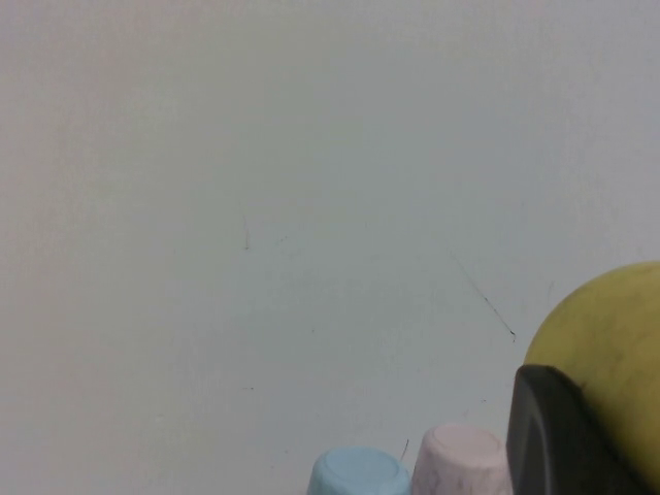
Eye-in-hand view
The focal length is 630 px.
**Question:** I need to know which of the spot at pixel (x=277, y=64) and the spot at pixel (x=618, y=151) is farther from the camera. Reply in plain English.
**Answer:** Probably the spot at pixel (x=618, y=151).

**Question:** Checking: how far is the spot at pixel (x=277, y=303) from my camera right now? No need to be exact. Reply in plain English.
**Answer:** I'd say 19 inches.

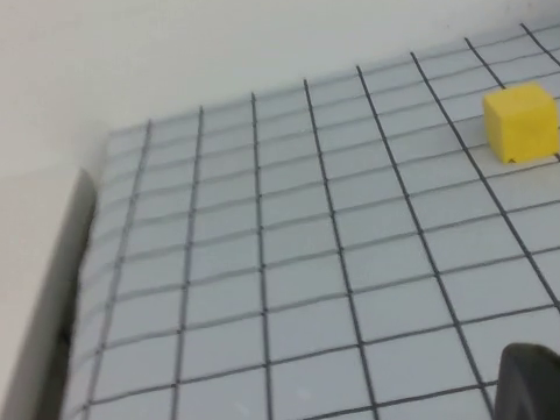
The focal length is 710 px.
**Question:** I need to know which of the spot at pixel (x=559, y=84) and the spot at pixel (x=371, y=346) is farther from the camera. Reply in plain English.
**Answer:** Probably the spot at pixel (x=559, y=84).

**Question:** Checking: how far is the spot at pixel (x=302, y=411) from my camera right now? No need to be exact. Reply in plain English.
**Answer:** I'd say 13 inches.

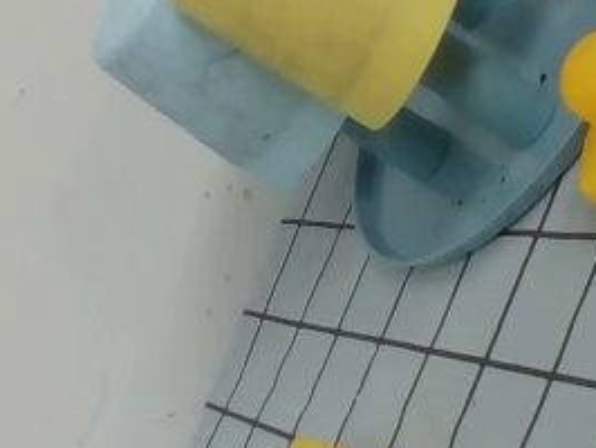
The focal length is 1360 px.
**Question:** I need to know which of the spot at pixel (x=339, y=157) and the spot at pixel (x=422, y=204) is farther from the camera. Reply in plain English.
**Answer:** Probably the spot at pixel (x=339, y=157).

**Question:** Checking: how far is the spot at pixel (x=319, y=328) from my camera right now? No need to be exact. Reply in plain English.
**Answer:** I'd say 24 inches.

